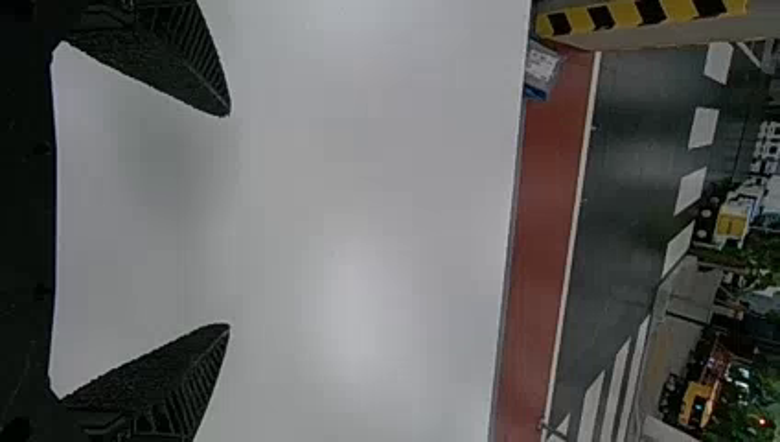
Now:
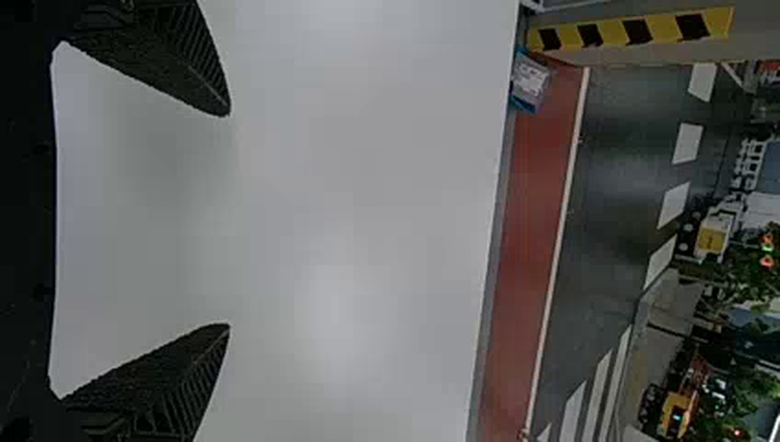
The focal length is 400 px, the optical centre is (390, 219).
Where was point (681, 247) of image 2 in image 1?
[699, 234]
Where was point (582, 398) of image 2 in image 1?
[601, 389]
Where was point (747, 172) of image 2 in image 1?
[767, 155]
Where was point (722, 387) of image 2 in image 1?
[745, 376]
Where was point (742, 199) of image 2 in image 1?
[762, 183]
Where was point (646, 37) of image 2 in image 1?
[660, 16]
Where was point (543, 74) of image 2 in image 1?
[553, 59]
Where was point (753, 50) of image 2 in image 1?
[771, 27]
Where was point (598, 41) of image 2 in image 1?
[610, 23]
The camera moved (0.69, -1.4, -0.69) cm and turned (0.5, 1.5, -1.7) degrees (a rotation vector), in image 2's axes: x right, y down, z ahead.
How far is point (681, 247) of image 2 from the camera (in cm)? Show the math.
In image 1: (699, 234)
Lens distortion: small
With the camera's turn undone = (699, 234) rotated by (-0.5, -1.5, 1.7) degrees = (682, 246)
Disparity in x = 682 - 681 = 1 px, too small to triangulate
Depth by eye ~ 754.0 cm
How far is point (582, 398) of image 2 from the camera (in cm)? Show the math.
In image 1: (601, 389)
Lens distortion: small
With the camera's turn undone = (601, 389) rotated by (-0.5, -1.5, 1.7) degrees = (583, 397)
Disparity in x = 583 - 582 = 1 px, too small to triangulate
Depth by eye ~ 445.7 cm
